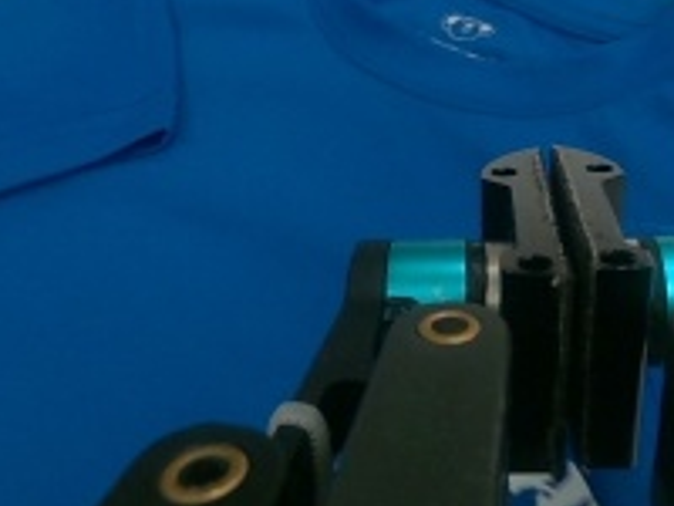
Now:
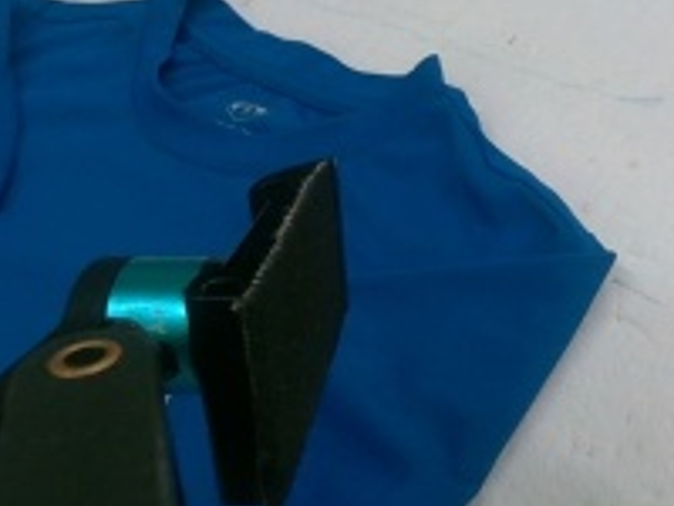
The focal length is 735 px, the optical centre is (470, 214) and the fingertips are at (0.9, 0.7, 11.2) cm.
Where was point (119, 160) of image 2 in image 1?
[314, 84]
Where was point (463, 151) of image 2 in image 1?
out of view
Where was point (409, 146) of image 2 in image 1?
out of view
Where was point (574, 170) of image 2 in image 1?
out of view
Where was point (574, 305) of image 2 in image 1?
out of view
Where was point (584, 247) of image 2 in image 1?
out of view
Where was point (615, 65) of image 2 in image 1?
out of view
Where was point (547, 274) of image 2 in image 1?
out of view
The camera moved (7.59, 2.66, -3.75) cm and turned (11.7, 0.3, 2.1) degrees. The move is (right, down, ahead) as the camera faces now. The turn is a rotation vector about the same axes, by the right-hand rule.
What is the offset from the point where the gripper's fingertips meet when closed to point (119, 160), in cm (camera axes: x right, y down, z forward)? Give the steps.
In image 1: (314, 84)
Lens distortion: small
With the camera's turn undone = (314, 84) rotated by (-11.7, -0.3, -2.1) degrees = (310, 241)
Parallax in x = 310 − 119 = 191 px
Pixels from centre = 310 − 470 = -160 px
Depth = (focal length × move right − pixels from centre × move ahead) ÷ parallax = (735 × 7.59 − (-160) × (-3.75)) ÷ 191 = (5578.65 − 600) ÷ 191 = 4978.65 ÷ 191 = 26.1 cm
Right of the camera = (x − centre x) × depth ÷ focal length = (119 − 470) × 26.1 ÷ 735 = -12.5 cm
Down from the camera = (y − centre y) × depth ÷ focal length = (160 − 214) × 26.1 ÷ 735 = -1.9 cm
Offset = (right, down, depth) − fingertips = (-12.5, -1.9, 26.1) − (0.9, 0.7, 11.2) = (-13.4, -2.6, 14.9) cm
Between the fingers? no
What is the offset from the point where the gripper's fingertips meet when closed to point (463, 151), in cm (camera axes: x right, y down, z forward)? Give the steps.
In image 1: out of view, so can't triangulate
Depth ≈ 22.3 cm
Right of the camera = (x − centre x) × depth ÷ focal length = (463 − 470) × 22.3 ÷ 735 = -0.2 cm
Down from the camera = (y − centre y) × depth ÷ focal length = (151 − 214) × 22.3 ÷ 735 = -1.9 cm
Offset = (right, down, depth) − fingertips = (-0.2, -1.9, 22.3) − (0.9, 0.7, 11.2) = (-1.1, -2.6, 11.1) cm
Between the fingers? no
